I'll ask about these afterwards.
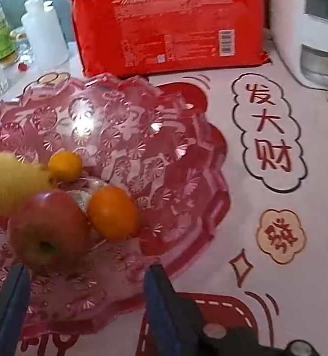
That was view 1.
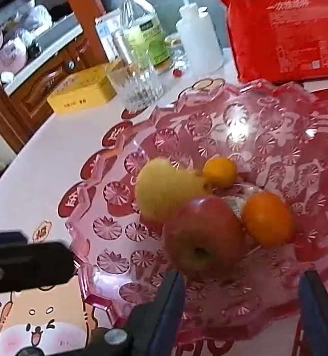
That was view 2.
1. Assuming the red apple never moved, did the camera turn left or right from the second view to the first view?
right
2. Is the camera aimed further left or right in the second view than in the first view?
left
